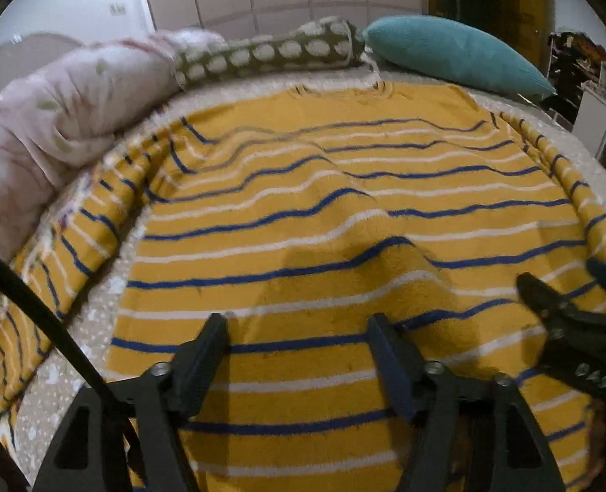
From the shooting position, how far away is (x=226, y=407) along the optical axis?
0.300 feet

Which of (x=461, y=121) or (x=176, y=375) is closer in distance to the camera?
(x=176, y=375)

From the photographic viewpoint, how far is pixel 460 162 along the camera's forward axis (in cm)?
16.9

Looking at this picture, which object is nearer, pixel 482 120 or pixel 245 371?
pixel 245 371

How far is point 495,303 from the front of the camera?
101mm

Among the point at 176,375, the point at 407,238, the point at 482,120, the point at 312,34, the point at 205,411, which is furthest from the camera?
the point at 312,34

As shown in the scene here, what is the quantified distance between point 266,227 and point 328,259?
0.141 ft

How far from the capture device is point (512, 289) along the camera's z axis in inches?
4.09

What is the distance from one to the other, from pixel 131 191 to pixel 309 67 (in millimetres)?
410

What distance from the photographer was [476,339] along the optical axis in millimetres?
90

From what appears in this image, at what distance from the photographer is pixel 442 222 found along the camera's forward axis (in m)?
0.140

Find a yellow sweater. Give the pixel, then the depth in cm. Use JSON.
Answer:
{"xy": [301, 206], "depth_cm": 15.3}

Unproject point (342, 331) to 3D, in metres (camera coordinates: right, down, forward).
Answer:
(0.018, 0.038, 0.109)

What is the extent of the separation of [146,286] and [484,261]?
20.2cm

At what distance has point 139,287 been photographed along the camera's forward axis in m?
0.135

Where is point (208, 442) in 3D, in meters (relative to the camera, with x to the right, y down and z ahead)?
(-0.041, 0.086, 0.081)

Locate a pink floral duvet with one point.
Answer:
(53,111)

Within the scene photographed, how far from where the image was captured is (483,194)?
0.146 meters

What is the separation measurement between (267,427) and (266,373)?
0.081 feet
